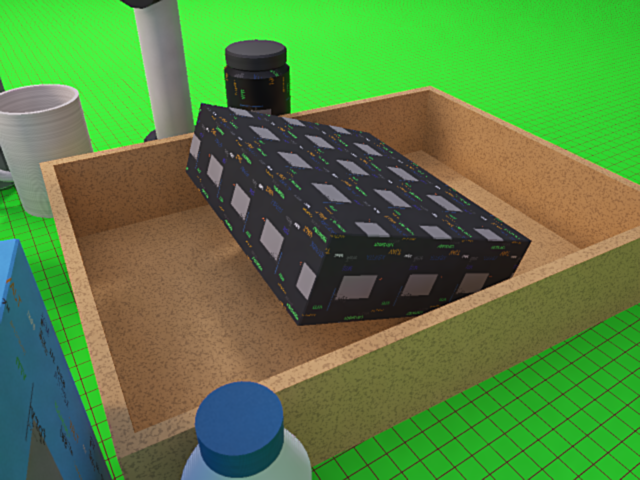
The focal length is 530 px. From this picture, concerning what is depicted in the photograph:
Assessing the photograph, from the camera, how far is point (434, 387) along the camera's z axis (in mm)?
318

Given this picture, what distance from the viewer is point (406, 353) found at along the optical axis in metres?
0.283

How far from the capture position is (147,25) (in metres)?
0.491

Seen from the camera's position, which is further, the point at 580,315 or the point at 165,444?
the point at 580,315

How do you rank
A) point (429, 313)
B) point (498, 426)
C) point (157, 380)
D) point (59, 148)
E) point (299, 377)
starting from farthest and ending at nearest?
1. point (59, 148)
2. point (157, 380)
3. point (498, 426)
4. point (429, 313)
5. point (299, 377)

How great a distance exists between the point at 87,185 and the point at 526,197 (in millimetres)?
394

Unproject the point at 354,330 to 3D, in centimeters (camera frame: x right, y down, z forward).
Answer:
(2.5, 6.5, 37.9)

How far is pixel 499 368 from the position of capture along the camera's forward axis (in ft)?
1.143

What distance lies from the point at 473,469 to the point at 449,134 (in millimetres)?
370

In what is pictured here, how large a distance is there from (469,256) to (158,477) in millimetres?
222

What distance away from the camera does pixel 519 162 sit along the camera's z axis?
0.496m

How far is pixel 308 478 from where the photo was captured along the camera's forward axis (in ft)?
0.657

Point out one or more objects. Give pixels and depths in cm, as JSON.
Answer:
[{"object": "box", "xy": [344, 219], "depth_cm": 29.7}]

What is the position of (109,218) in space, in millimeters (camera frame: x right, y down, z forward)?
(-188, -19, 476)

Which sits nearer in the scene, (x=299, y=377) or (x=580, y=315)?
(x=299, y=377)

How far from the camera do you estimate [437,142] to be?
593 mm

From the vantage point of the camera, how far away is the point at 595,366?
358mm

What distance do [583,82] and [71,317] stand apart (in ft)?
2.624
